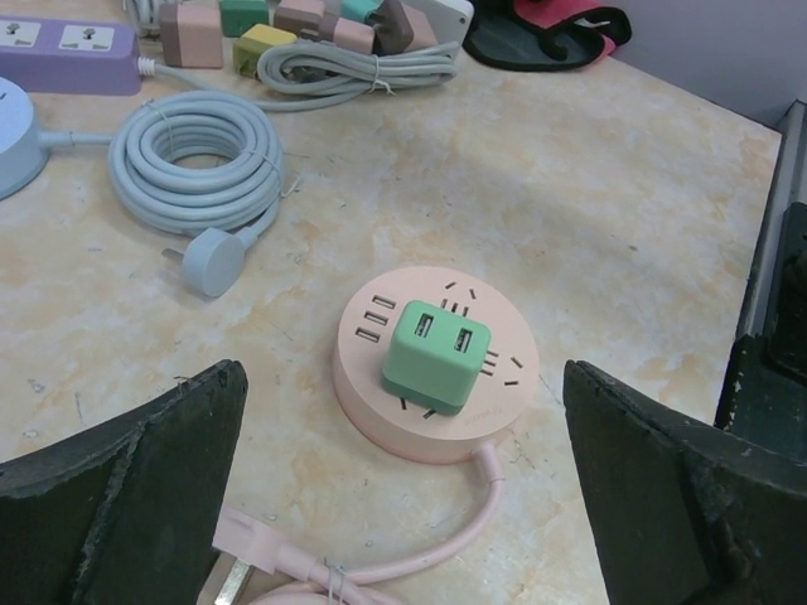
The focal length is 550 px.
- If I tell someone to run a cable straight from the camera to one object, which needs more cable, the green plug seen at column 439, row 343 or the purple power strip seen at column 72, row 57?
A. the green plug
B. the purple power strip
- B
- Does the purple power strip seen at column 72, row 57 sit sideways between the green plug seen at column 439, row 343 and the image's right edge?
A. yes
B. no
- B
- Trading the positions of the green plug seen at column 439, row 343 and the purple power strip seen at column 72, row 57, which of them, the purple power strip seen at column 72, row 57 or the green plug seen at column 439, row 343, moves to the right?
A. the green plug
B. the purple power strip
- B
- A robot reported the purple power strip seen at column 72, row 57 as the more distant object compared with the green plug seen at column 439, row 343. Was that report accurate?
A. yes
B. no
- A
